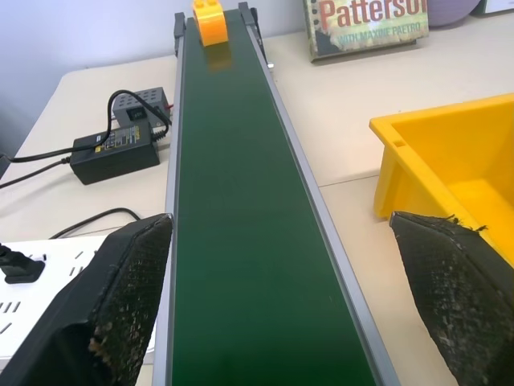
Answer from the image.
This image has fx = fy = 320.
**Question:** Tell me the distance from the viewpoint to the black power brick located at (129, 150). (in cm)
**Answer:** 32.9 centimetres

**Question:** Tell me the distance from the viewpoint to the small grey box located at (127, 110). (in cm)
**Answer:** 38.4 centimetres

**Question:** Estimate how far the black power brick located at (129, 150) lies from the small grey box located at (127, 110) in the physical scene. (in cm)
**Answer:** 8.3 centimetres

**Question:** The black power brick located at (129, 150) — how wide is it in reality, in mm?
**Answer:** 43 millimetres

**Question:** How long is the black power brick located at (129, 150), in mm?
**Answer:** 87 millimetres

